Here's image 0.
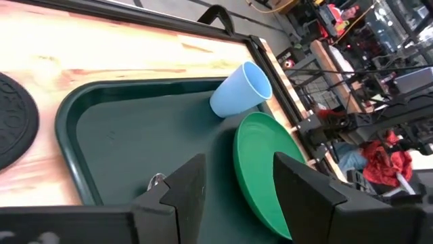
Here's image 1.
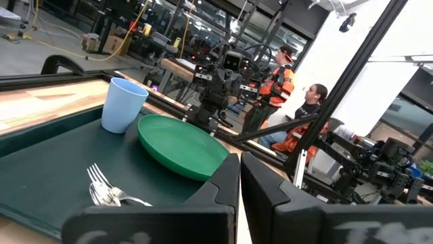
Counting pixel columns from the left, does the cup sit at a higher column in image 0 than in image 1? yes
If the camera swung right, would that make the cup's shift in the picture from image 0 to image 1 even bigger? yes
